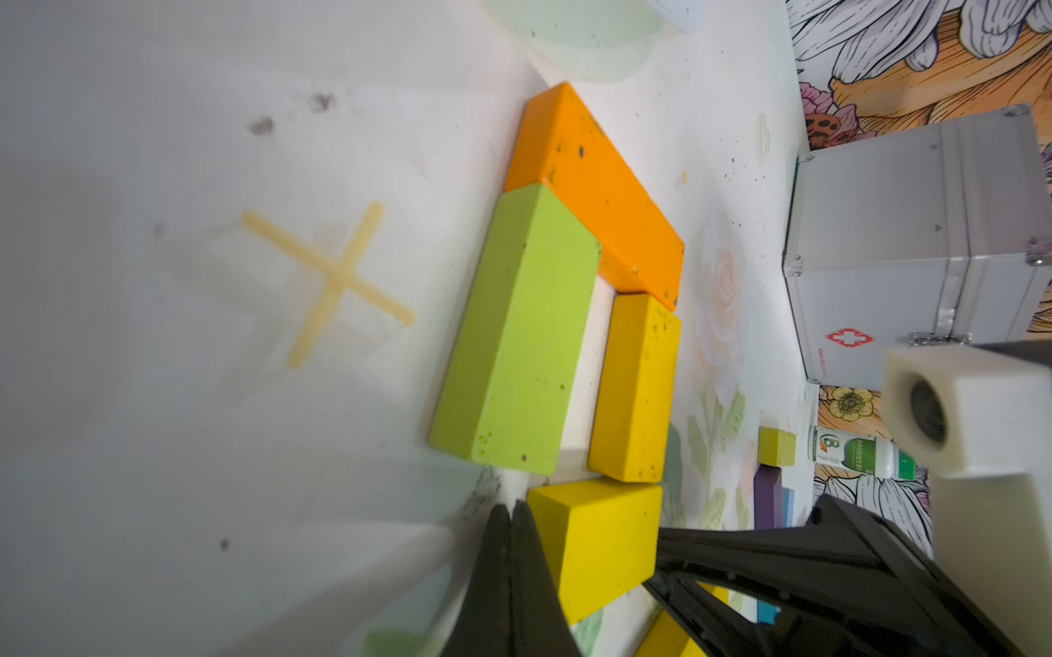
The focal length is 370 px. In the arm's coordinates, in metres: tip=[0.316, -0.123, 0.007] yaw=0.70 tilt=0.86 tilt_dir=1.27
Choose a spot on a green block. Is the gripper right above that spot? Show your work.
Green block: pixel (521, 329)
Where the gripper would land: (503, 519)
Offset right in the image: about -0.006 m (as if seen from straight overhead; perspective puts the point's pixel right of the landing spot)
Offset up in the image: about 0.048 m
Image right, in the arm's axes = (cos(yaw), sin(yaw)) = (cos(0.70), sin(0.70)) = (0.765, 0.644)
Image up, in the arm's axes = (-sin(yaw), cos(yaw)) = (-0.644, 0.765)
Move = offset right * image right + offset up * image up = -0.006 * (0.765, 0.644) + 0.048 * (-0.644, 0.765) = (-0.036, 0.033) m
Goal = tip + move = (0.316, -0.123) + (-0.036, 0.033) = (0.280, -0.090) m
Length of the move = sqrt((-0.036)^2 + 0.033^2) = 0.049 m
Lined up (within 0.02 m)? 0.049 >= 0.02, so no
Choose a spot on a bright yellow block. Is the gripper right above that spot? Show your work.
Bright yellow block: pixel (599, 541)
Where the gripper would land: (503, 519)
Offset right in the image: about 0.022 m
Offset up in the image: about -0.009 m
Image right, in the arm's axes = (cos(yaw), sin(yaw)) = (cos(0.70), sin(0.70)) = (0.765, 0.644)
Image up, in the arm's axes = (-sin(yaw), cos(yaw)) = (-0.644, 0.765)
Move = offset right * image right + offset up * image up = 0.022 * (0.765, 0.644) + (-0.009) * (-0.644, 0.765) = (0.023, 0.007) m
Goal = tip + move = (0.316, -0.123) + (0.023, 0.007) = (0.339, -0.116) m
Length of the move = sqrt(0.023^2 + 0.007^2) = 0.024 m
Lined up (within 0.02 m)? 0.024 >= 0.02, so no
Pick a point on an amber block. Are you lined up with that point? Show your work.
Amber block: pixel (635, 386)
Where the gripper would land: (503, 519)
Offset right in the image: about 0.048 m
Offset up in the image: about 0.028 m
Image right, in the arm's axes = (cos(yaw), sin(yaw)) = (cos(0.70), sin(0.70)) = (0.765, 0.644)
Image up, in the arm's axes = (-sin(yaw), cos(yaw)) = (-0.644, 0.765)
Move = offset right * image right + offset up * image up = 0.048 * (0.765, 0.644) + 0.028 * (-0.644, 0.765) = (0.019, 0.052) m
Goal = tip + move = (0.316, -0.123) + (0.019, 0.052) = (0.335, -0.071) m
Length of the move = sqrt(0.019^2 + 0.052^2) = 0.055 m
Lined up (within 0.02 m)? 0.055 >= 0.02, so no
